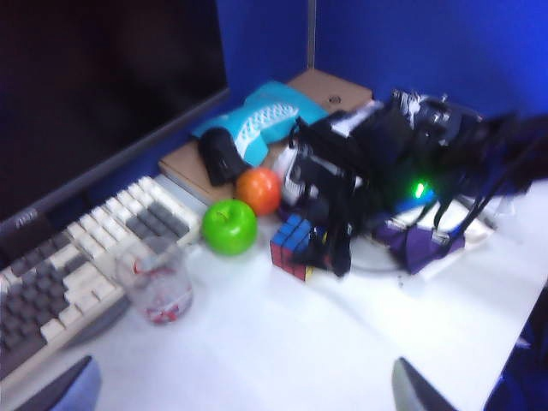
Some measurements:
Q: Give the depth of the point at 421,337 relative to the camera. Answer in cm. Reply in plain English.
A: Measured from the camera, the point at 421,337 is 48.6cm away.
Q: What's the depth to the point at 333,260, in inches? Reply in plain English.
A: In this image, the depth of the point at 333,260 is roughly 16.9in.
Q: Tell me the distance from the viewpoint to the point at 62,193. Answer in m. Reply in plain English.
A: From the viewpoint of this photo, the point at 62,193 is 0.434m away.
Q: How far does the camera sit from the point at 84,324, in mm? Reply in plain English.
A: The camera sees the point at 84,324 at a depth of 484mm.
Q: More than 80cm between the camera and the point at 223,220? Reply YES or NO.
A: NO
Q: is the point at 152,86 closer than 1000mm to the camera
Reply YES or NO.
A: YES
